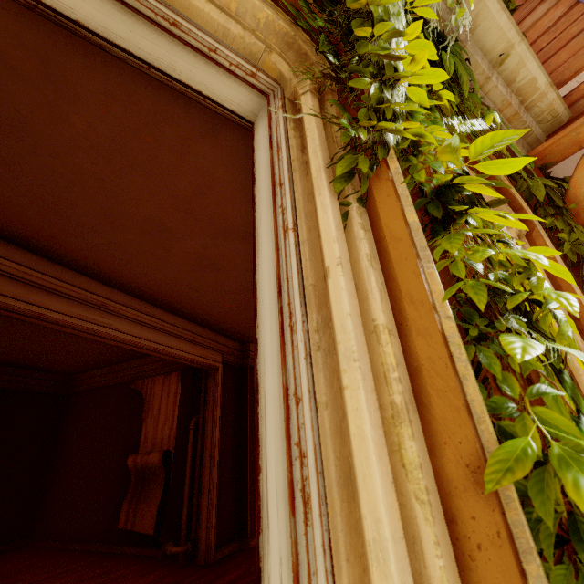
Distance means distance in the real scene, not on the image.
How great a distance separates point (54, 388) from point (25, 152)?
8.12m

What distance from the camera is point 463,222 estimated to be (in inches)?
39.9

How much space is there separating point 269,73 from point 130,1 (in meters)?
0.62

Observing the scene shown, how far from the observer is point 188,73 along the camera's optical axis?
54.8 inches

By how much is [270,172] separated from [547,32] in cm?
446

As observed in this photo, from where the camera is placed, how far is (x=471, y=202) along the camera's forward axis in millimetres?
1118

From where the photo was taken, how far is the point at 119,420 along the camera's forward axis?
7.04m

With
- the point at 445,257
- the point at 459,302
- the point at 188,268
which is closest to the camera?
the point at 459,302

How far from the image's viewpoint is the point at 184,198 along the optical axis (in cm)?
295

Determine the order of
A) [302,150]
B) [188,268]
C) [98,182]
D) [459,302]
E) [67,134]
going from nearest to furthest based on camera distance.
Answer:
[459,302] → [302,150] → [67,134] → [98,182] → [188,268]

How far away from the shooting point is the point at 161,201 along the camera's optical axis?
2959 mm

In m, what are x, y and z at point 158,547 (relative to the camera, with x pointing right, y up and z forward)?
(-2.44, -4.67, 5.33)

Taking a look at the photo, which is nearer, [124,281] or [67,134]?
[67,134]

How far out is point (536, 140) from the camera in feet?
10.2

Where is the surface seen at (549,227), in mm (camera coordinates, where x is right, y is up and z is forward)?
(2469, 616, 2797)

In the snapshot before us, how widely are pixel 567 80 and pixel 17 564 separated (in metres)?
11.1

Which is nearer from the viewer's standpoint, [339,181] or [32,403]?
[339,181]

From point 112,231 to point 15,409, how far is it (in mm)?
7245

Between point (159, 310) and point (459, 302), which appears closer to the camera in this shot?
point (459, 302)

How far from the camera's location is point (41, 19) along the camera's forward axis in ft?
5.57

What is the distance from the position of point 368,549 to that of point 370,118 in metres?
1.32

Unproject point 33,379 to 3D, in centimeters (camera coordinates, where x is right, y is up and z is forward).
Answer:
(-678, -228, 766)

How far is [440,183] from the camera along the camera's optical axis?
1121 millimetres
